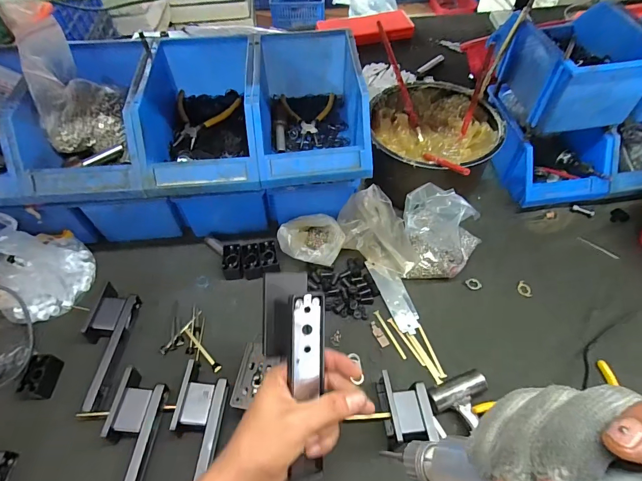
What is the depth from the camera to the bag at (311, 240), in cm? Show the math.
Edges: (276, 237), (345, 237)
True size across the view ≈ 11.6 cm
Apparent size = 345 - 276 = 69 px
Focal length ≈ 370 px
Depth = focal length · true size / apparent size = 370 · 11.6 / 69 = 62.2 cm
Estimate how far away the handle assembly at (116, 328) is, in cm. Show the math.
Edges: (116, 292), (77, 416)
True size across the view ≈ 18.6 cm
Apparent size = √((116 - 77)² + (416 - 292)²) = 130 px
Depth = focal length · true size / apparent size = 370 · 18.6 / 130 = 52.9 cm
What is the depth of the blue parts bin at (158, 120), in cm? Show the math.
Edges: (195, 37), (195, 194)
True size across the view ≈ 23.1 cm
Apparent size = 194 - 37 = 157 px
Depth = focal length · true size / apparent size = 370 · 23.1 / 157 = 54.4 cm
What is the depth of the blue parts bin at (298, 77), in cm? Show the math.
Edges: (312, 31), (311, 184)
True size across the view ≈ 23.0 cm
Apparent size = √((312 - 311)² + (184 - 31)²) = 153 px
Depth = focal length · true size / apparent size = 370 · 23.0 / 153 = 55.6 cm
